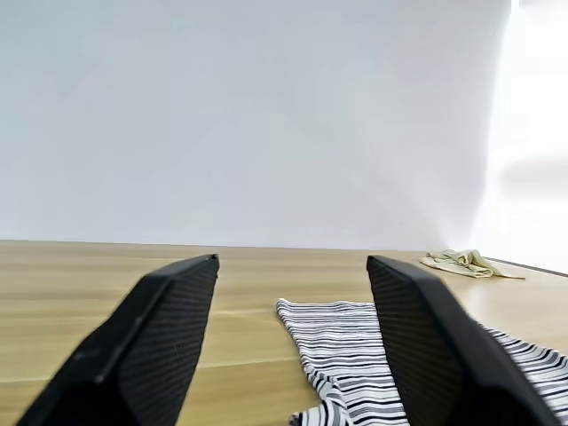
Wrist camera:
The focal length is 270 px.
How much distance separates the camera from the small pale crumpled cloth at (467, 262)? ~77.4 cm
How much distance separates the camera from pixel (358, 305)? ~40.4 cm
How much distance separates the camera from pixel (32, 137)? ~54.4 cm
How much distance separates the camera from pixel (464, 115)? ~86.4 cm
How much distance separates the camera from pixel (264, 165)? ~68.9 cm
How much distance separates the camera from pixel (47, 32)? ~52.6 cm
